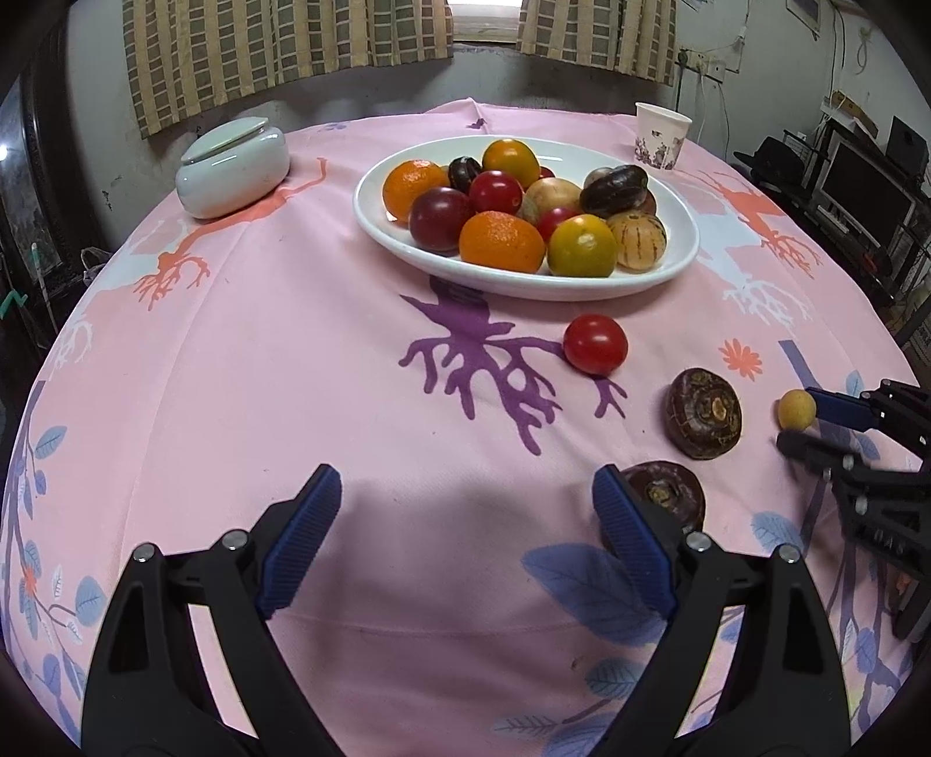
Is the paper cup lost if only the left half of the frame is kept?
A. yes
B. no
Answer: A
A rangefinder aimed at the dark fruit at pixel (441, 211) accidentally measured the paper cup instead. Is the resulting reading for the dark fruit at pixel (441, 211) too high or too low?
A. too low
B. too high
Answer: B
To crop this photo so the dark fruit at pixel (441, 211) is cut out but the paper cup stays in, which side should be trimmed: left or right?
A. right
B. left
Answer: B
If I tell someone standing where the camera is to look left of the red tomato at pixel (593, 340) to find the dark fruit at pixel (441, 211), is that correct advice?
A. yes
B. no
Answer: A
If the paper cup and the red tomato at pixel (593, 340) were slid sideways until both sat on one line of sight from the camera, which would be hidden behind the other, the paper cup or the red tomato at pixel (593, 340)?
A. the red tomato
B. the paper cup
Answer: B
